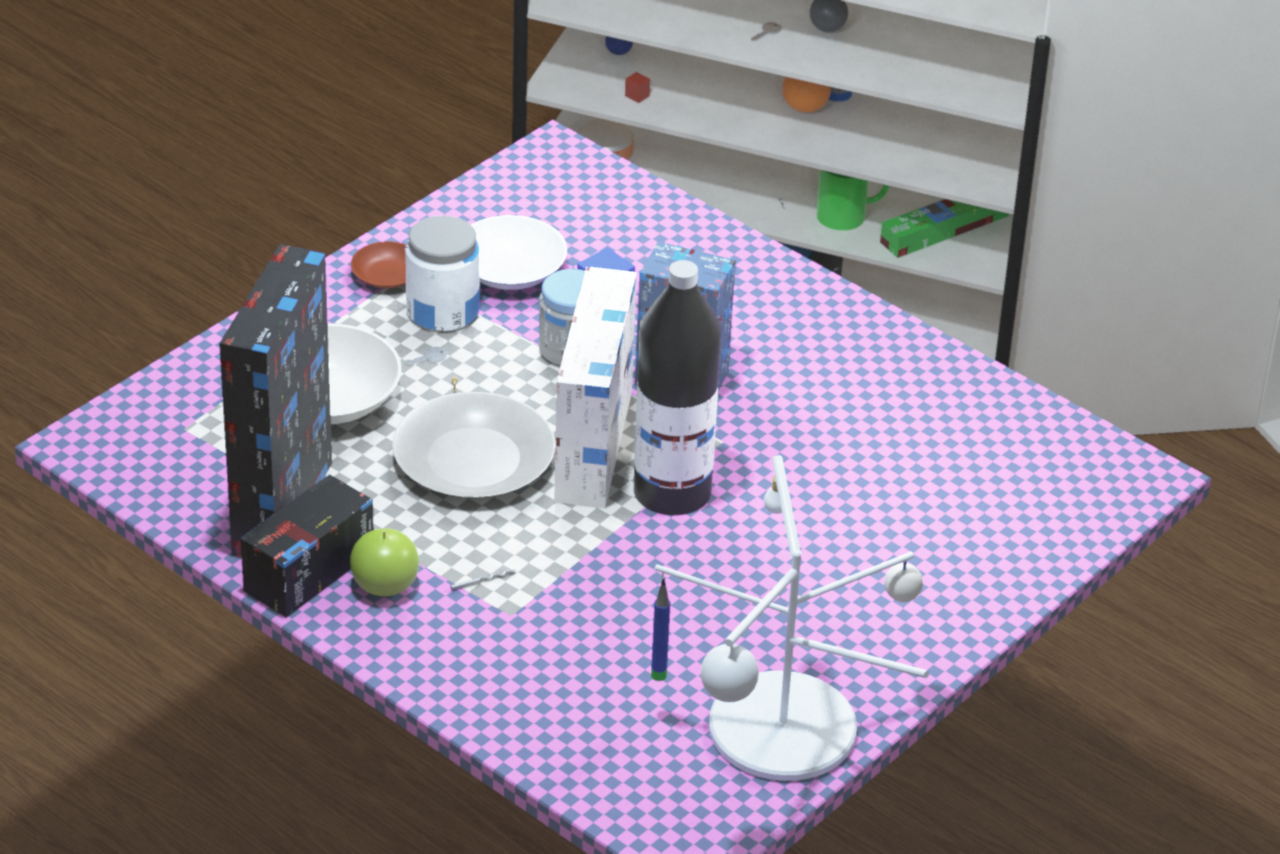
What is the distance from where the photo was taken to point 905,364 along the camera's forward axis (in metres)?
4.055

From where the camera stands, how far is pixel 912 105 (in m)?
5.132

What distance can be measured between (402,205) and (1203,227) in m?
1.367

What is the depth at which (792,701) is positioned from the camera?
141.58 inches

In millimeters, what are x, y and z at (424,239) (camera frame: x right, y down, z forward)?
(-251, -218, 4021)

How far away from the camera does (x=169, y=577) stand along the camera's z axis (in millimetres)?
4947

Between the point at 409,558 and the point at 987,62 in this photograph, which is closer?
the point at 409,558

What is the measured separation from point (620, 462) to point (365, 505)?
33.4cm

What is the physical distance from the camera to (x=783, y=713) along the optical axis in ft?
11.687

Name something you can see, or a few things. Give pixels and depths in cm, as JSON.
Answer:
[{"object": "bottle", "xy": [677, 397], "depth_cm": 372.6}, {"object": "ball", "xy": [903, 583], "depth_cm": 351.3}]

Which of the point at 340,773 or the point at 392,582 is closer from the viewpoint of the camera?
the point at 392,582

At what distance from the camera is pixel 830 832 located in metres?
4.605

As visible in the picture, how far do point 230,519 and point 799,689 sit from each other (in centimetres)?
64.4

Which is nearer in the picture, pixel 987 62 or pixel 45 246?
pixel 987 62

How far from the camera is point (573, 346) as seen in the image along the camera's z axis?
378.1cm

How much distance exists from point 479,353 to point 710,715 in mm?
658

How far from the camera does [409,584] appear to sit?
3.702m

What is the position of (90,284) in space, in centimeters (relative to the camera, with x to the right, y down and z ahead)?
(-87.0, -22.6, 546.5)
